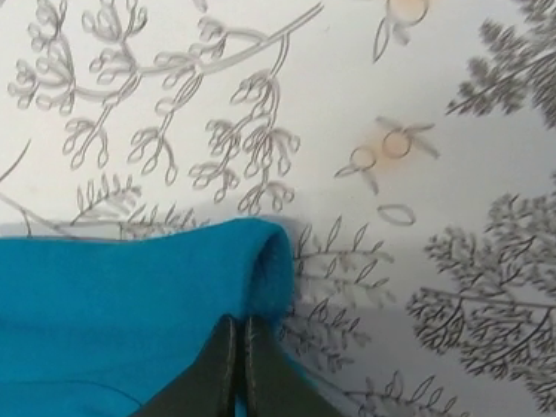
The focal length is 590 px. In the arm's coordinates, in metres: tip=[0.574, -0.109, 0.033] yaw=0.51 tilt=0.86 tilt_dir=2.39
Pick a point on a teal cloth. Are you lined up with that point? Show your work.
Teal cloth: at (14, 331)
Where the gripper would land, going straight down: (262, 316)
Offset right in the image ≈ -0.086 m
Offset up in the image ≈ -0.009 m
Image right, in the arm's axes = (cos(yaw), sin(yaw)) = (cos(0.51), sin(0.51)) = (0.873, 0.488)
Image up, in the arm's axes = (-sin(yaw), cos(yaw)) = (-0.488, 0.873)
Move = offset right × image right + offset up × image up = -0.086 × (0.873, 0.488) + (-0.009) × (-0.488, 0.873) = (-0.071, -0.050) m
New position = tip + move = (0.574, -0.109) + (-0.071, -0.050) = (0.503, -0.159) m
Distance to move = √((-0.071)² + (-0.050)²) = 0.087 m
Lined up (within 0.02 m)? 0.087 ≥ 0.02, so no
